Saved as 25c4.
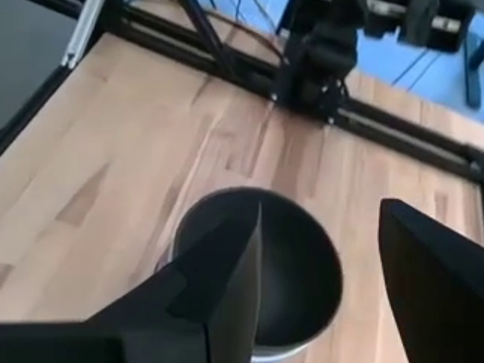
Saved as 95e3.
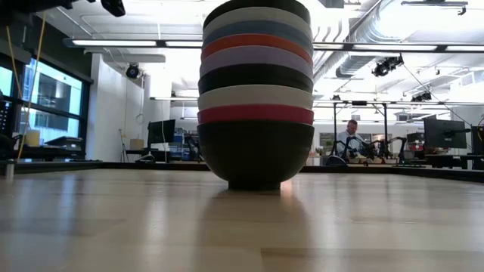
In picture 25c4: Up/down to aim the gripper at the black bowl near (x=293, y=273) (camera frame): down
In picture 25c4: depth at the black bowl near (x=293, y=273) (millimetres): 450
